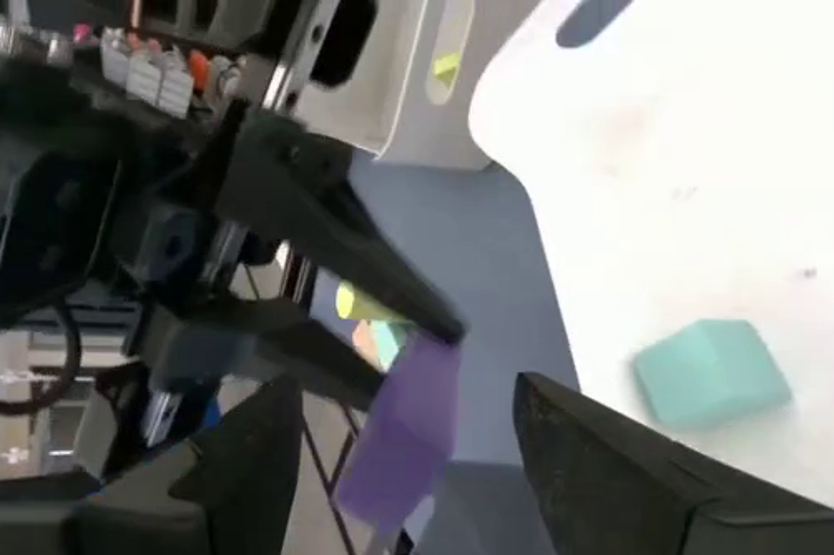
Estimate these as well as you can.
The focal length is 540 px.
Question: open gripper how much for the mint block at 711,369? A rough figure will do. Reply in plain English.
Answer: The real width of the mint block at 711,369 is roughly 0.04 m.

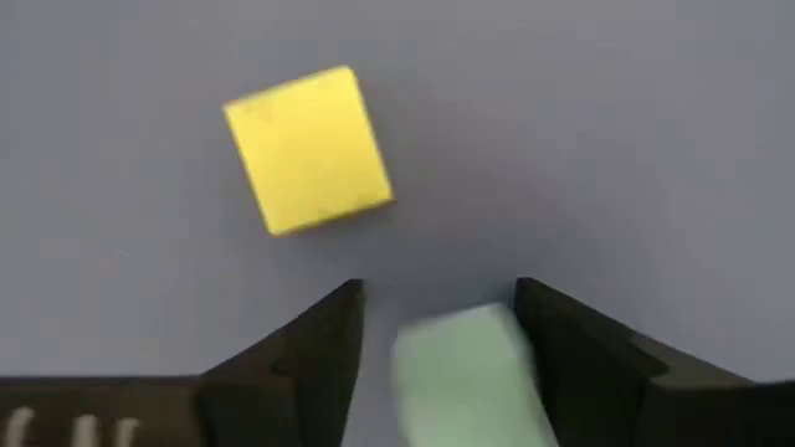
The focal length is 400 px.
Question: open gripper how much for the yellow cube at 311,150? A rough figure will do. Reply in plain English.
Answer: The real width of the yellow cube at 311,150 is roughly 0.03 m.

